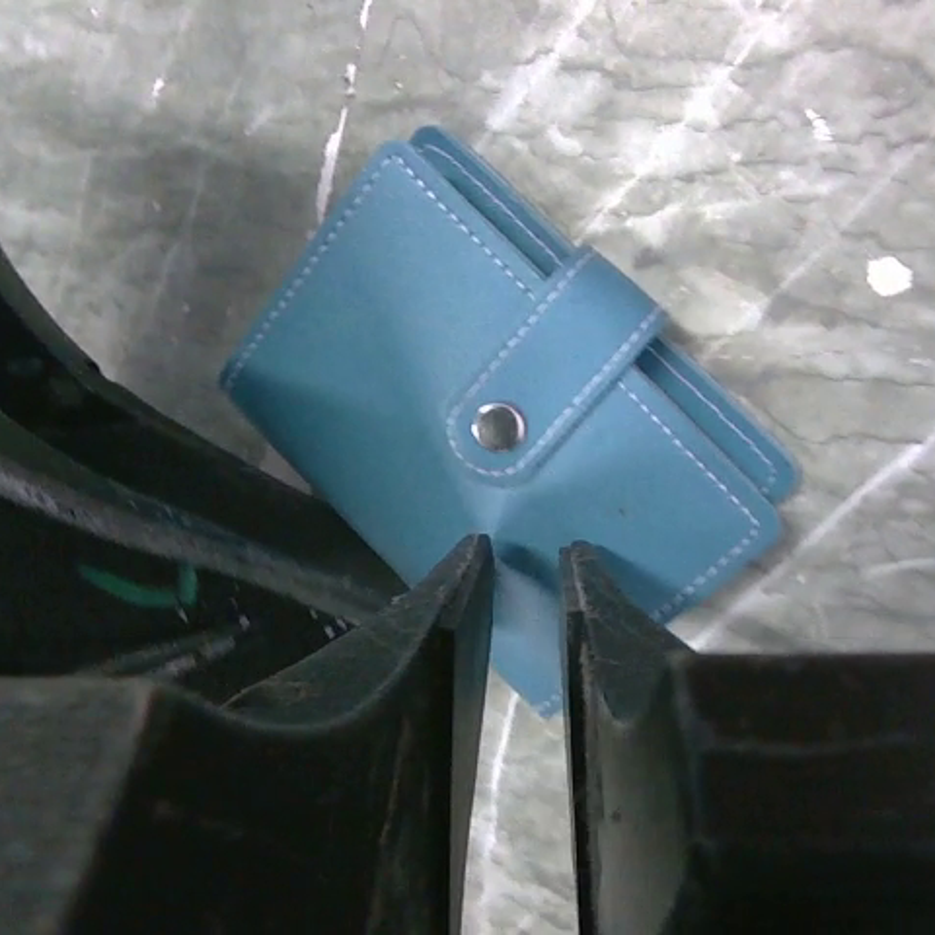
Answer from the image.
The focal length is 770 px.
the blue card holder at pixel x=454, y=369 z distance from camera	15 cm
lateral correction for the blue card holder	left
